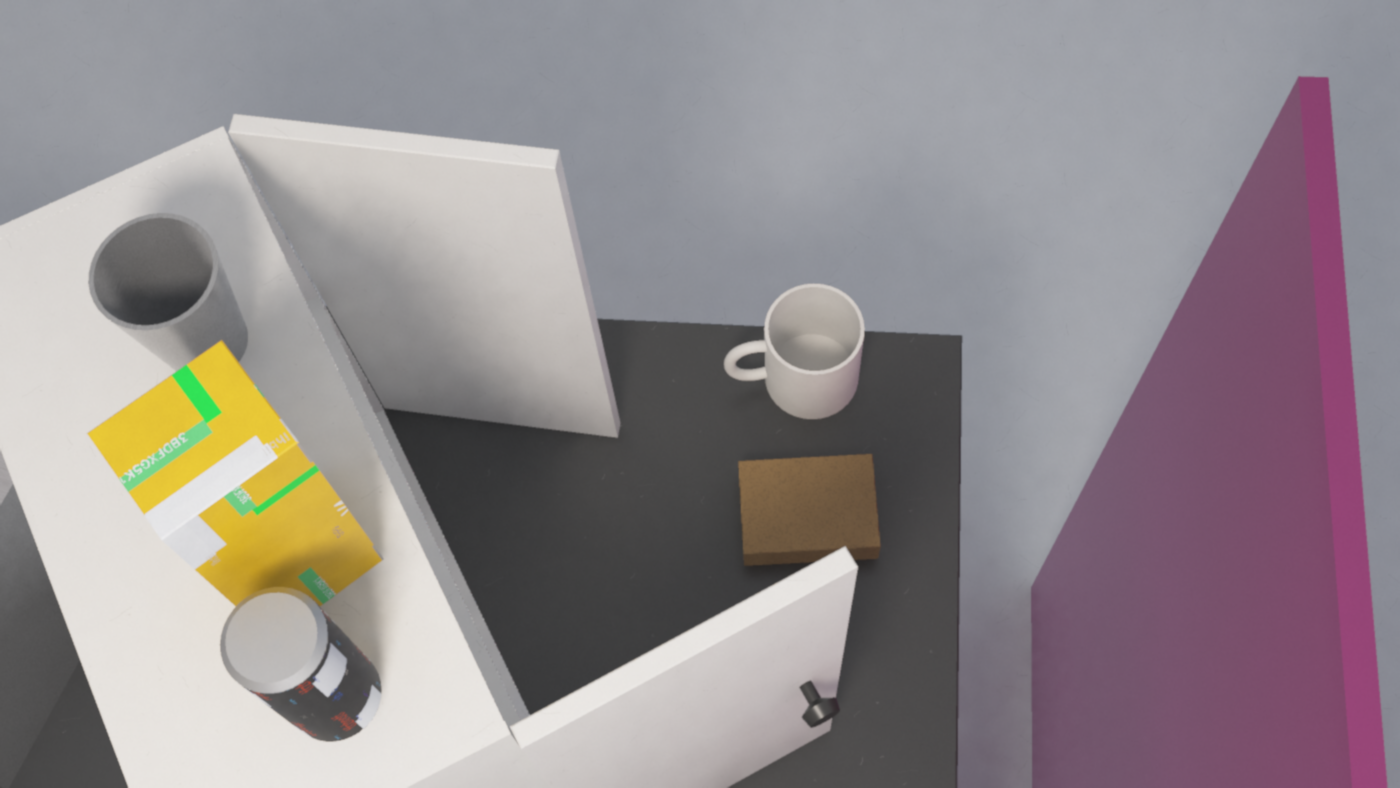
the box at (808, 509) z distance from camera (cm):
145
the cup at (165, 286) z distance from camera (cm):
101
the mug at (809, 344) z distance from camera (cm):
155
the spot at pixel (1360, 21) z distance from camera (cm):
264
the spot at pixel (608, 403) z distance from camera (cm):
144
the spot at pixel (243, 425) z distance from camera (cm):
81
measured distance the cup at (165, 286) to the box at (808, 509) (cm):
62
